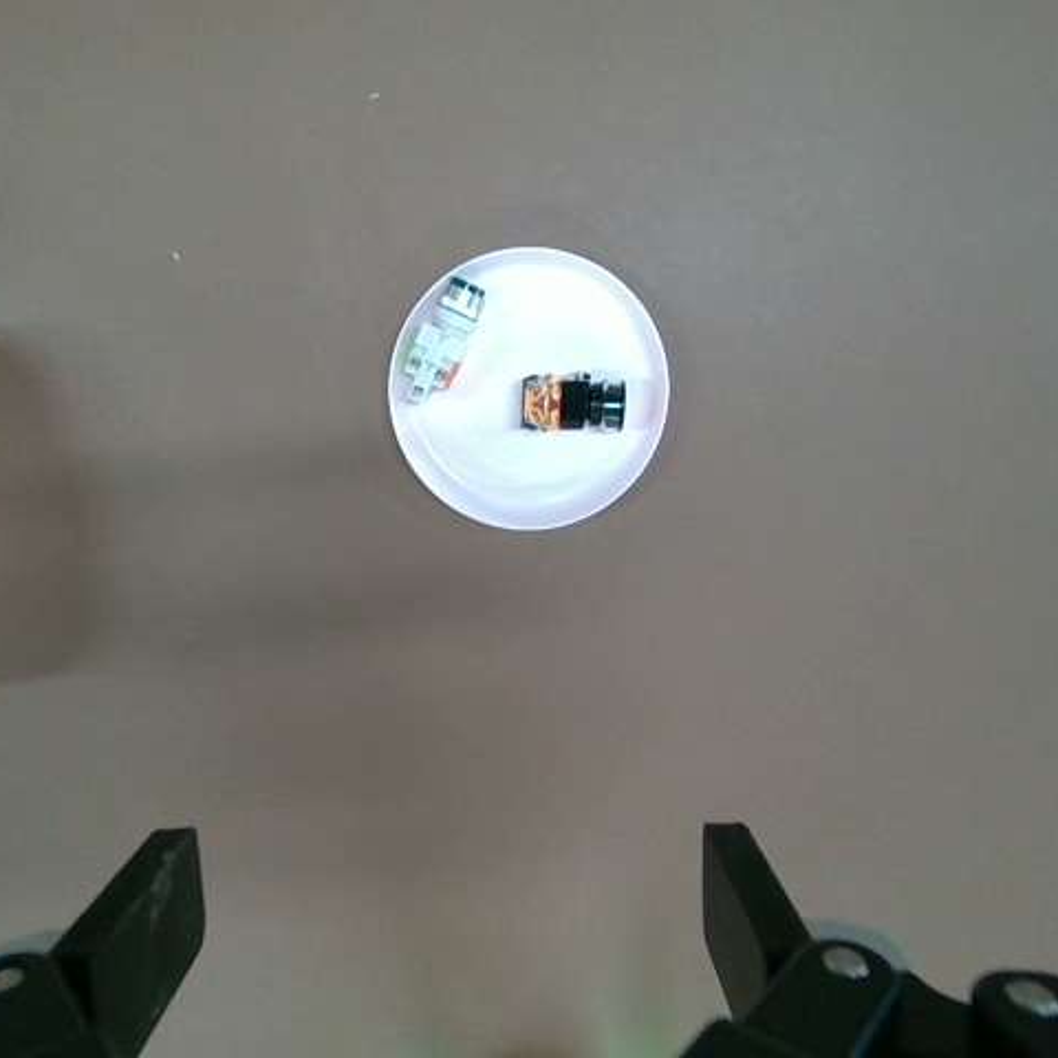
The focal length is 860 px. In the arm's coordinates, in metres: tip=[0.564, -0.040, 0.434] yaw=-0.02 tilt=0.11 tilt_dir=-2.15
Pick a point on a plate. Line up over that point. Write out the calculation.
Plate: pixel (558, 318)
Going straight down, the gripper lands at: (523, 486)
Error right in the image ≈ 0.024 m
Error up in the image ≈ 0.112 m
Image right, in the arm's axes = (cos(yaw), sin(yaw)) = (cos(-0.02), sin(-0.02)) = (1.000, -0.020)
Image up, in the arm's axes = (-sin(yaw), cos(yaw)) = (0.020, 1.000)
Move = error right × image right + error up × image up = 0.024 × (1.000, -0.020) + 0.112 × (0.020, 1.000) = (0.026, 0.112) m
Target = tip + move = (0.564, -0.040) + (0.026, 0.112) = (0.590, 0.072) m
Length of the move = √(0.026² + 0.112²) = 0.115 m
Lined up already (within 0.02 m)? 0.115 ≥ 0.02, so no
